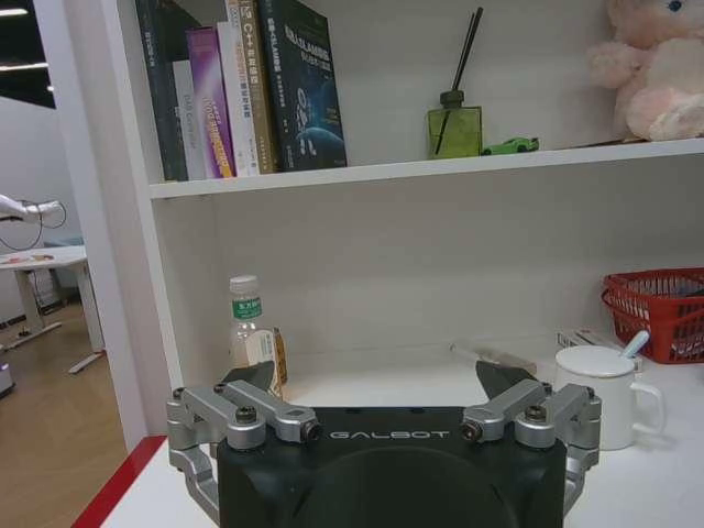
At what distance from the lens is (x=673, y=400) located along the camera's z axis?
23.03 inches

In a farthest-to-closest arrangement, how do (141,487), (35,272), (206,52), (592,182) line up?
(35,272) > (592,182) > (206,52) > (141,487)

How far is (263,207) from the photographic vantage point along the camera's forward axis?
2.646ft

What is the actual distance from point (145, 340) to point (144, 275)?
14.3 centimetres

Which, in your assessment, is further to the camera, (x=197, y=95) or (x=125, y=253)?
(x=125, y=253)

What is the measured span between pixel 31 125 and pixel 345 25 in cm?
506.7

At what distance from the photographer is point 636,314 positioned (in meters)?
0.708

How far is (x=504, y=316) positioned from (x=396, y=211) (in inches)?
11.54

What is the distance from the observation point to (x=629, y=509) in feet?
1.346

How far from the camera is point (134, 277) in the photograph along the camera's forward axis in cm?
84.4

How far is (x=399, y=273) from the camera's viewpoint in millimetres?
828

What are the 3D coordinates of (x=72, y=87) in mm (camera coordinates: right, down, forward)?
(-505, -328, 771)

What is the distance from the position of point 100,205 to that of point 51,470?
1.635 meters

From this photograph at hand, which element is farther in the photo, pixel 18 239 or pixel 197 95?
pixel 18 239

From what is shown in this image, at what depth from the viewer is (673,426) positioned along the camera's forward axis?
530 mm

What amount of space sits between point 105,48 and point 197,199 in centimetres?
29.5

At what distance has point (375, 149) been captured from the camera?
0.781 metres

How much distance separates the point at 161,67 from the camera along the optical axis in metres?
0.589

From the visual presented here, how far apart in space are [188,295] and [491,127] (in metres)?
0.590

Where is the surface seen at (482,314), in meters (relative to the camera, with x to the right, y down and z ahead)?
(0.250, 0.085, 0.841)

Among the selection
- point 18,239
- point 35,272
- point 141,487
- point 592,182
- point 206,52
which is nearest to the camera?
point 141,487

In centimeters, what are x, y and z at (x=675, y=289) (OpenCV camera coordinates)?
(60.9, 3.7, 81.2)

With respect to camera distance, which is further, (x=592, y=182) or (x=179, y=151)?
(x=592, y=182)
